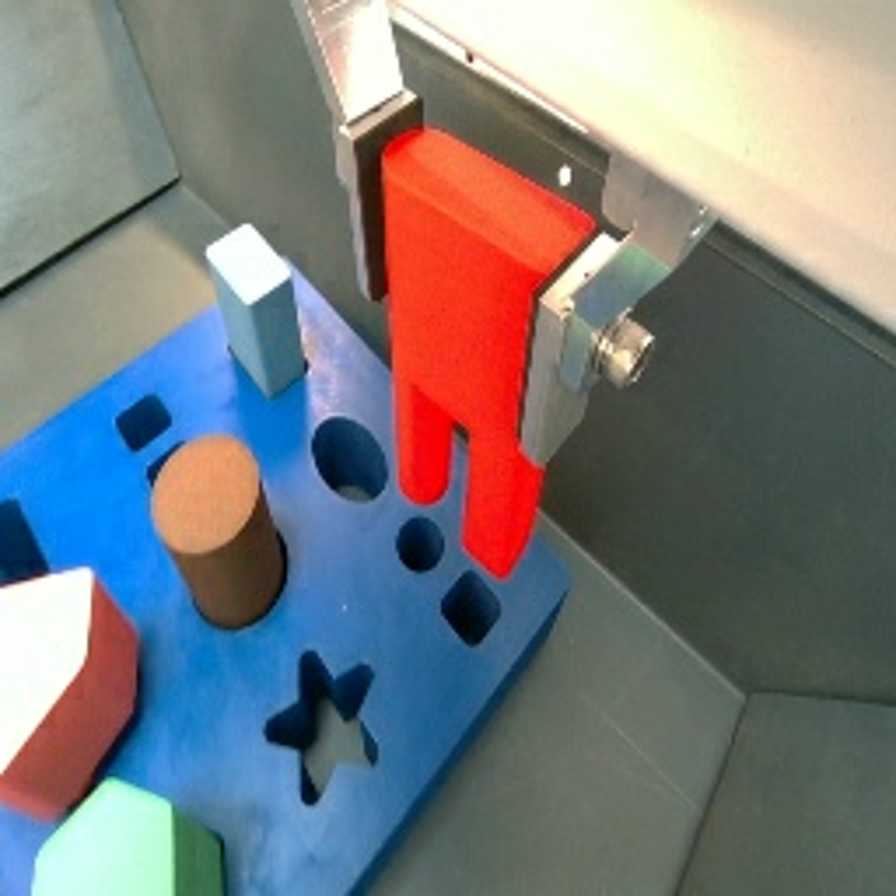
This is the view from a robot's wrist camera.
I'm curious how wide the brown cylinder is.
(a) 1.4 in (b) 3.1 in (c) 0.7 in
(a)

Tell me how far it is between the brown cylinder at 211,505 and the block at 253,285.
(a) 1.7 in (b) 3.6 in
(b)

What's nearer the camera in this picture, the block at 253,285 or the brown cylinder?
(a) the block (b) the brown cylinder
(b)

